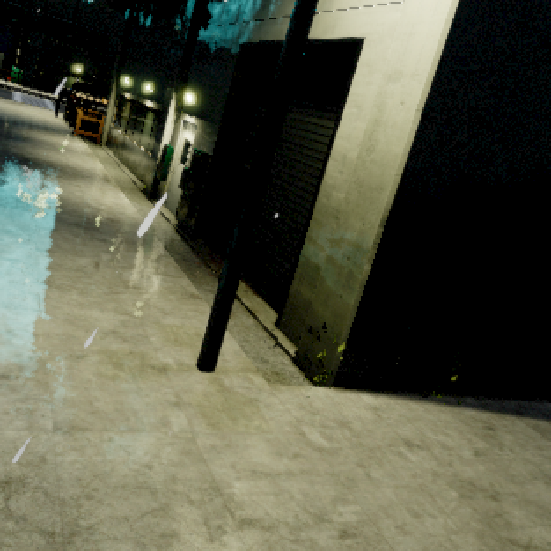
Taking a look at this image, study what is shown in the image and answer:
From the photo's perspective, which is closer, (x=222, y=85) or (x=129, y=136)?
(x=222, y=85)

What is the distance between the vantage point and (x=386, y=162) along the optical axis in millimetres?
6758

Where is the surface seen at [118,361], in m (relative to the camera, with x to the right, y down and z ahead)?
(-1.74, 0.94, 6.31)

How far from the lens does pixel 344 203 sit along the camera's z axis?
7450 millimetres

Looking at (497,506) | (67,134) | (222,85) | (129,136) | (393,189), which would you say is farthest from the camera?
(67,134)

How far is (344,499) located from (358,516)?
0.22 m

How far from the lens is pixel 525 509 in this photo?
19.1 ft

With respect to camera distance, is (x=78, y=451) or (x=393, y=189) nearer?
(x=78, y=451)

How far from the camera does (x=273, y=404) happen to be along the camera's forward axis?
641 cm

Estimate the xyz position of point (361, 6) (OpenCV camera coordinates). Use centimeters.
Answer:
(127, -398, 807)

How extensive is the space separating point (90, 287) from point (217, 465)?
13.5ft

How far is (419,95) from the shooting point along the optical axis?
637 cm

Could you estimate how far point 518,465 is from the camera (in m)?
6.68

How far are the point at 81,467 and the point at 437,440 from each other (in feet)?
13.3

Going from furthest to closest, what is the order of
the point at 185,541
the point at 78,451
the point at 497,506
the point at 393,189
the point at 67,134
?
the point at 67,134, the point at 393,189, the point at 497,506, the point at 78,451, the point at 185,541

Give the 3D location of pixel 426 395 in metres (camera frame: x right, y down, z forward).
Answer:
(2.05, 1.59, 7.76)

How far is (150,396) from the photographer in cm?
580

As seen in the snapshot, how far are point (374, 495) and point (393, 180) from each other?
3433 millimetres

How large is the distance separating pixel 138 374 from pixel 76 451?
1.56 meters

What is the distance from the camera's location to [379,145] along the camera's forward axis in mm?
6927

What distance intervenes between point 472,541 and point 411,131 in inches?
166

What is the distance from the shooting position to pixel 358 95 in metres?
7.86

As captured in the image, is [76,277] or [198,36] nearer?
[76,277]
